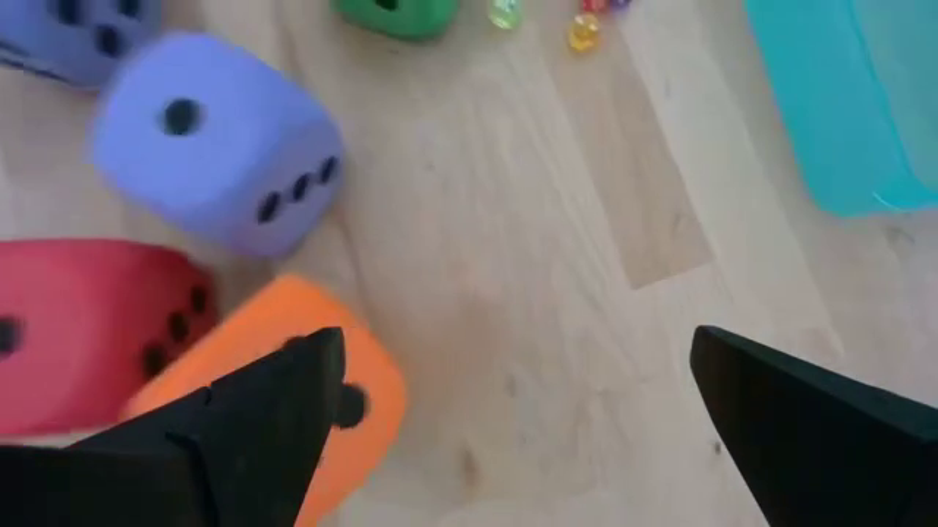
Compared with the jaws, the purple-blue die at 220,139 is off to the left.
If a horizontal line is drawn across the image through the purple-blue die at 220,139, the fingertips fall below it.
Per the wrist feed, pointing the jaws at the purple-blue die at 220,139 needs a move up.
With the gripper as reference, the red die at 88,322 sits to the left.
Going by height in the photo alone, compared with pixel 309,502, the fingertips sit higher.
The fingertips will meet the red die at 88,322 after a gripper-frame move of 6.3 inches left, 1.2 inches down and 2.7 inches forward.
